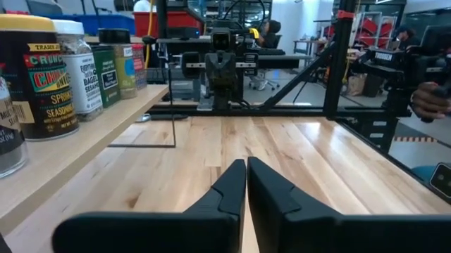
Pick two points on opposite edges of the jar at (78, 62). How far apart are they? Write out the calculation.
True size ≈ 10.9 cm
Edges: (68, 20), (93, 119)
Size in pixels = √((93 − 68)² + (119 − 20)²) = 102 px
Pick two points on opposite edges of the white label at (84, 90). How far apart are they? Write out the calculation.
True size ≈ 6.4 cm
Edges: (77, 55), (89, 112)
Size in pixels = √((89 − 77)² + (112 − 55)²) = 58 px
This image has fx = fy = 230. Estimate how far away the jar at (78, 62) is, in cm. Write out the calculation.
Distance from the camera = focal length × true size ÷ size in pixels = 230 × 10.9 ÷ 102 = 24.6 cm
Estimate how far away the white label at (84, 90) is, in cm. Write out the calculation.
Distance from the camera = focal length × true size ÷ size in pixels = 230 × 6.4 ÷ 58 = 25.4 cm
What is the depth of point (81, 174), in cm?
43.2
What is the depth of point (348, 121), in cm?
80.3
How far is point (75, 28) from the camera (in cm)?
24.4
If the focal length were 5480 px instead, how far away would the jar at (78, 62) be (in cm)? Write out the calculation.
Distance from the camera = focal length × true size ÷ size in pixels = 5480 × 10.9 ÷ 102 = 585.6 cm
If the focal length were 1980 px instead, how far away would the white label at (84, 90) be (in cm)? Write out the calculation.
Distance from the camera = focal length × true size ÷ size in pixels = 1980 × 6.4 ÷ 58 = 218.5 cm
